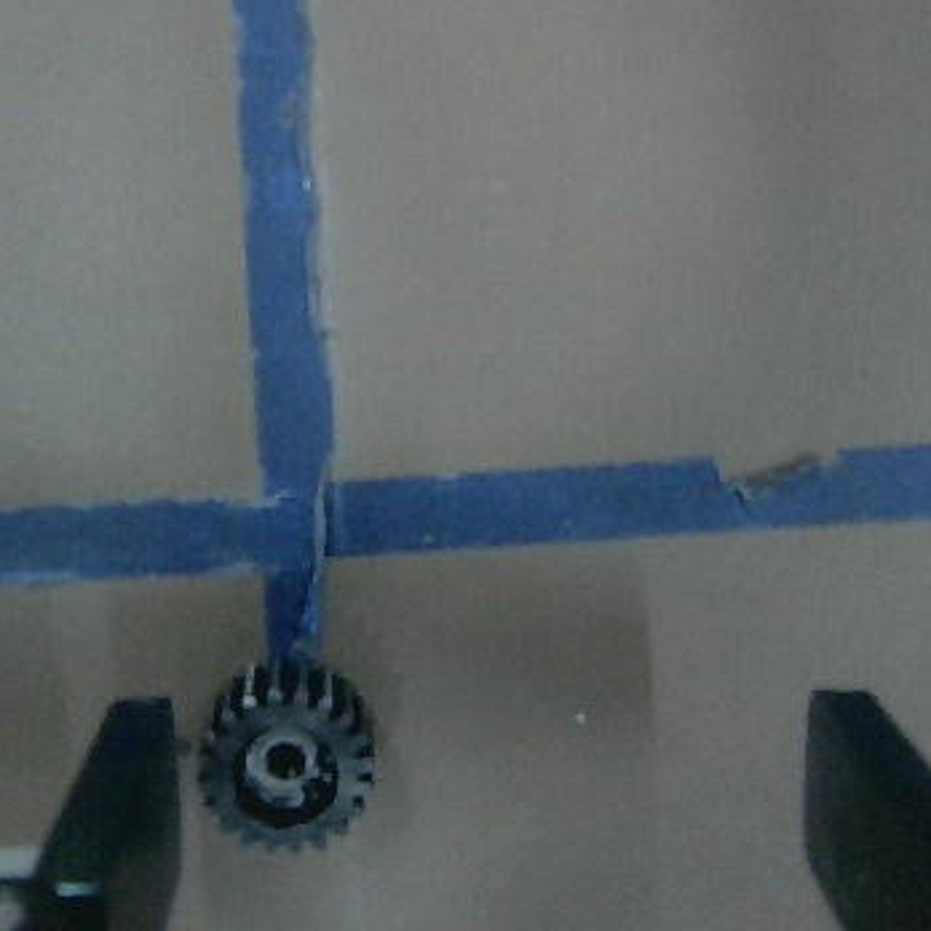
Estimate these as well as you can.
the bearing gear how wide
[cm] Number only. 2.1
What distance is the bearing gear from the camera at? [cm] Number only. 15.7
